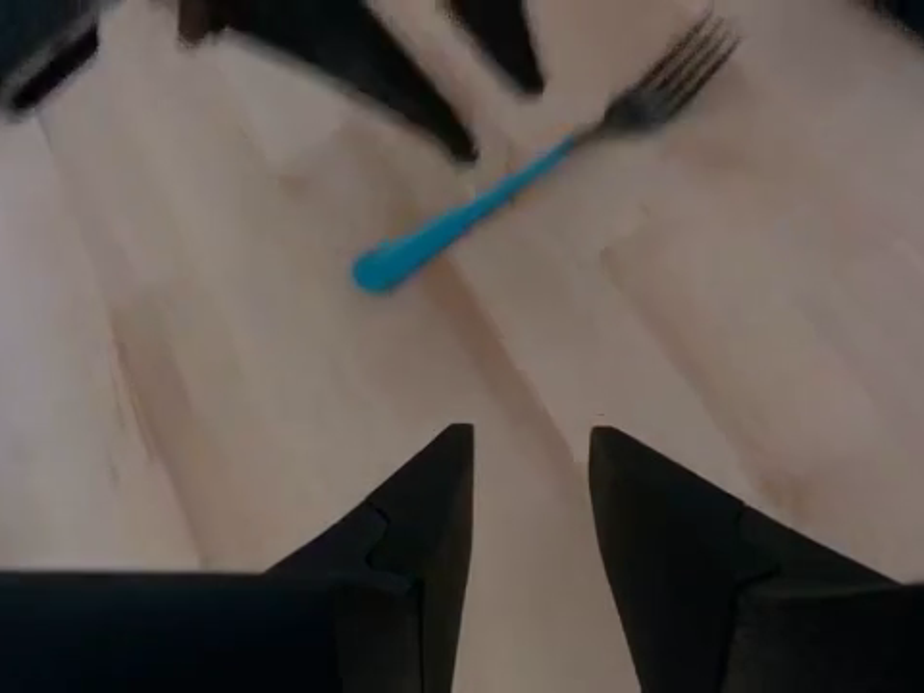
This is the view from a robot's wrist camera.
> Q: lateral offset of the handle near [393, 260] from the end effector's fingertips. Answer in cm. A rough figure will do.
Left: 5 cm
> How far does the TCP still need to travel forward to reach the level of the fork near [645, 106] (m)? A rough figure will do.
Roughly 0.17 m
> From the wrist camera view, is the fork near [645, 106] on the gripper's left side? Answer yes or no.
No
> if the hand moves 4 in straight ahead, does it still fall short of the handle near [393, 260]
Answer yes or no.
Yes
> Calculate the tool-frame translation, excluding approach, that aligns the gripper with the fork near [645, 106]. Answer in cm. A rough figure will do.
Right: 5 cm, up: 6 cm
